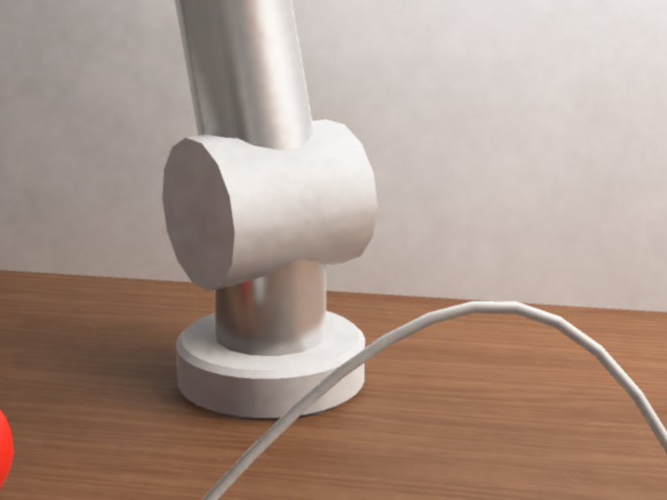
Query: From the camera, how far is pixel (358, 388)? [inches] No need to be exact. Return JSON.
Result: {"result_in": 30}
Query: Can you tell how far pixel (380, 179) is from the camera? [inches] No need to be exact. Return JSON.
Result: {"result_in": 37}
Query: What is the distance between the camera and pixel (582, 469)? [inches] No need to be exact. Return JSON.
Result: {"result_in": 26}
Query: Given 60 in, is pixel (316, 195) nearer the camera than that? Return JSON.
Result: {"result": true}
Query: pixel (516, 399) further than 70 in from cam
Return JSON.
Result: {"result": false}
Query: Say the depth of pixel (577, 116). [inches] No need to be exact. Return JSON.
Result: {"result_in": 35}
Query: What is the distance between pixel (380, 179) and pixel (582, 469), measured point to point? [inches] No need to be exact. Return JSON.
Result: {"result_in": 13}
Query: If you measured straight from pixel (516, 399) to pixel (86, 115) with a ruler, what would you get? [inches] No need to be exact. Return JSON.
Result: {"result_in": 17}
